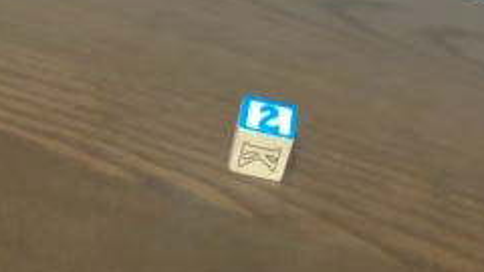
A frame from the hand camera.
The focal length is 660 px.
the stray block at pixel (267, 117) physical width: 1.1 inches
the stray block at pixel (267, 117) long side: 1.6 inches
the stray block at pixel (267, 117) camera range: 13.2 inches
